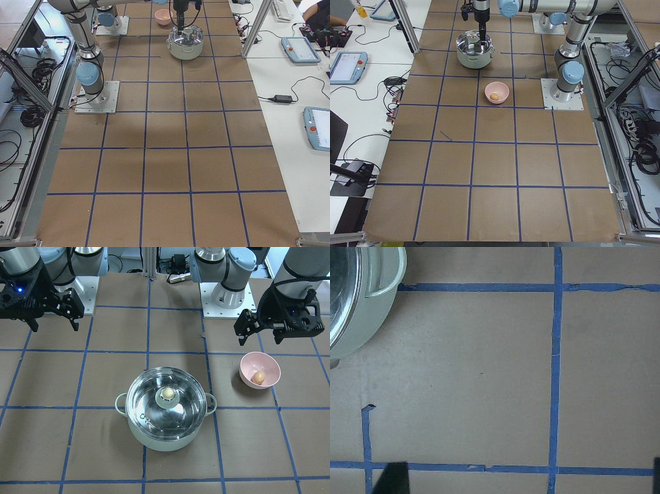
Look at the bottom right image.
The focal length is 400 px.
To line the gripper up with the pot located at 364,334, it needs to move 158 millimetres left.
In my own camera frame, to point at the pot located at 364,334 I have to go up.
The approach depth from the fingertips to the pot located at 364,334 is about 281 millimetres.
